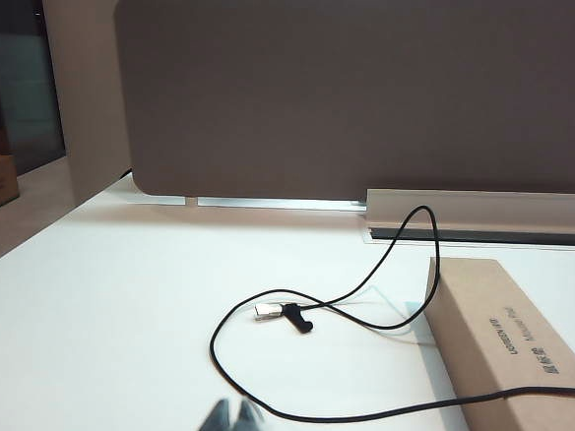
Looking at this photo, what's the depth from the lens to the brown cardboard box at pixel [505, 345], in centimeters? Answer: 32.3 cm.
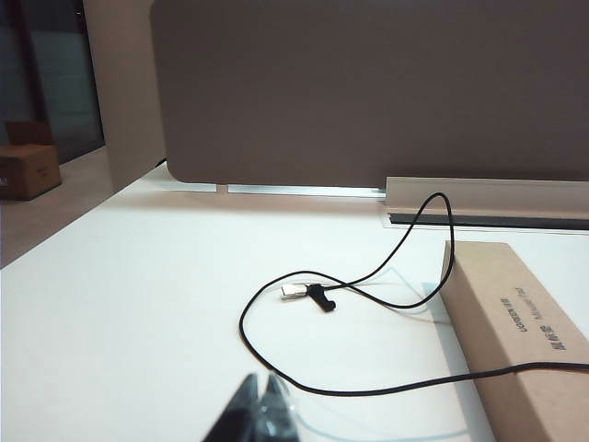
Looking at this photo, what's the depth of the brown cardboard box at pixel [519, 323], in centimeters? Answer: 32.3 cm.
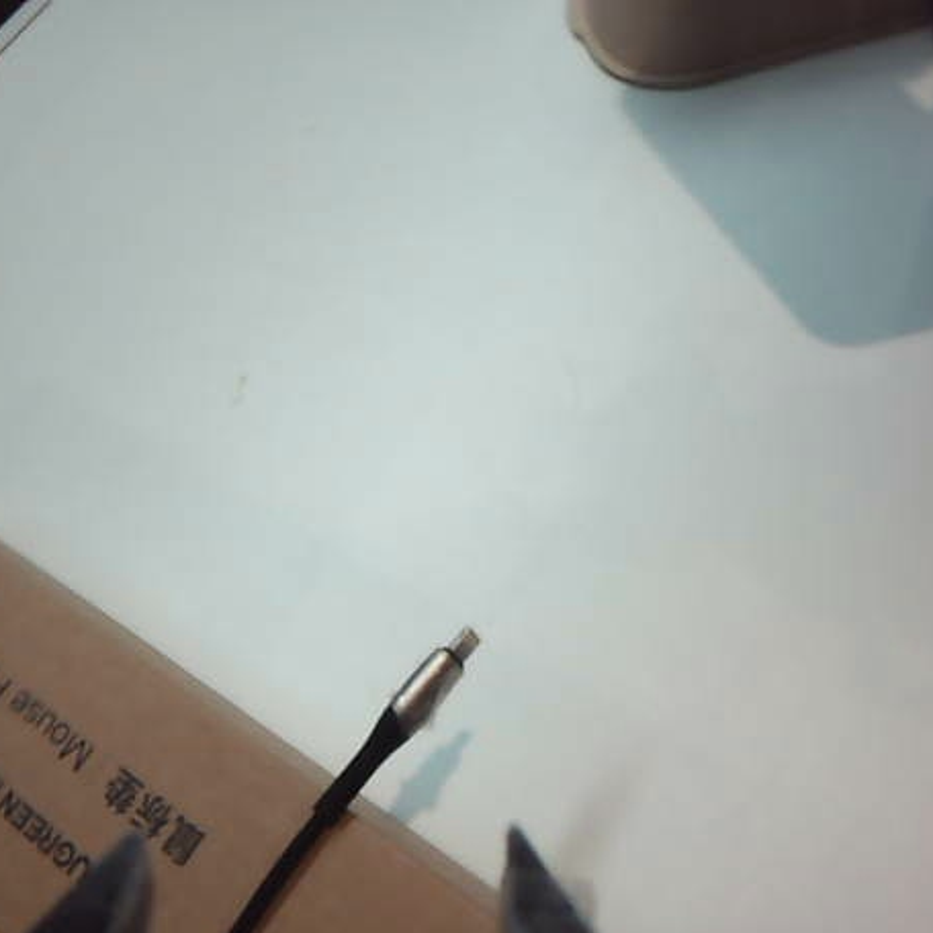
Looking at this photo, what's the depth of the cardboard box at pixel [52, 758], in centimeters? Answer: 22.4 cm.
